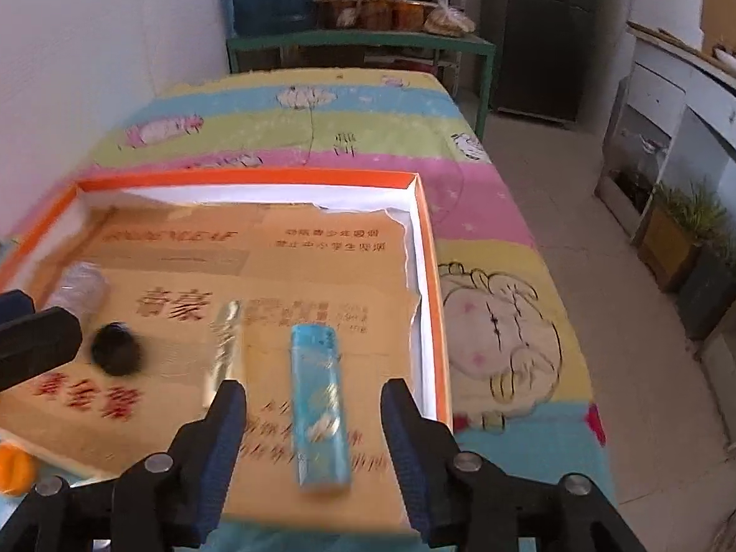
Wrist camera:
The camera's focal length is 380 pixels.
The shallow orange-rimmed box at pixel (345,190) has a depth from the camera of 27.5 cm.
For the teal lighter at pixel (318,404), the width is 2.3 cm.
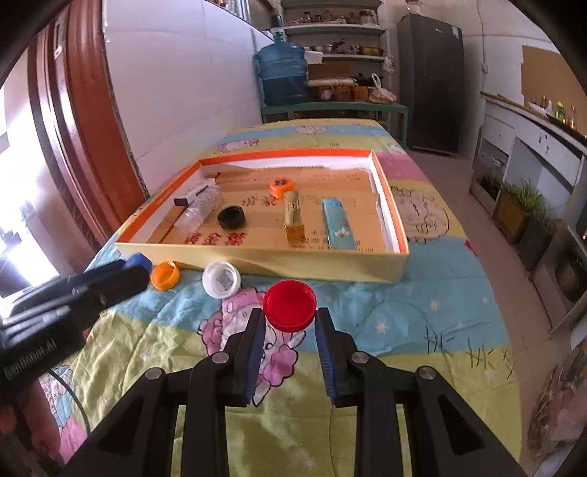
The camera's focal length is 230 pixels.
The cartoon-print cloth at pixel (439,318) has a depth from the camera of 14.0 cm.
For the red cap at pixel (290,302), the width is 3.0 cm.
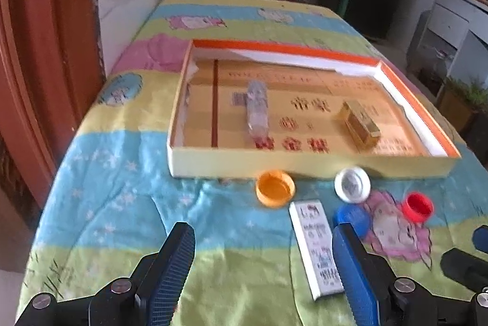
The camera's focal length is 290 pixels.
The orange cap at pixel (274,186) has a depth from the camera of 24.0 cm.
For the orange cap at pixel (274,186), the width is 3.2 cm.
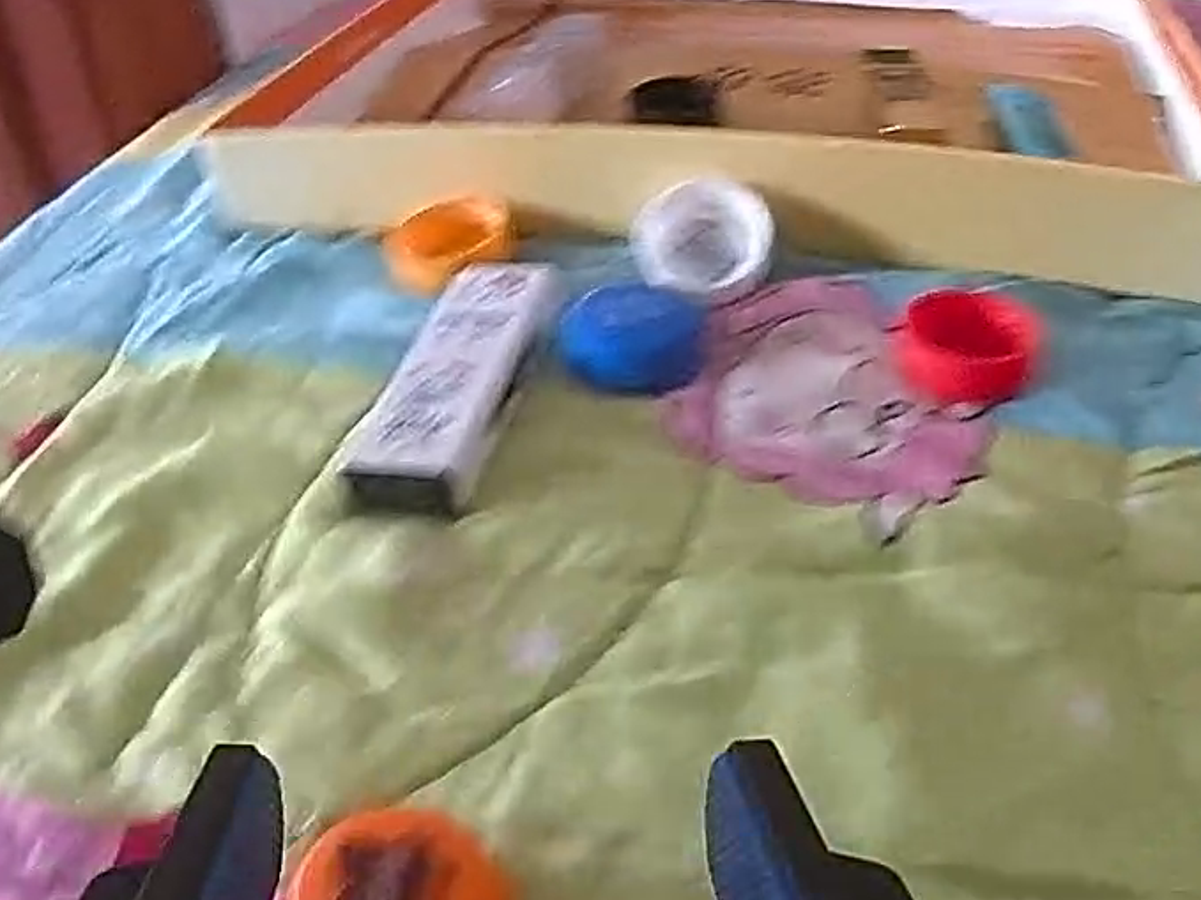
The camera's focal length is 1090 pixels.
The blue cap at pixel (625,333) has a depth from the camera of 23.2 cm.
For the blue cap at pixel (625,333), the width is 3.2 cm.
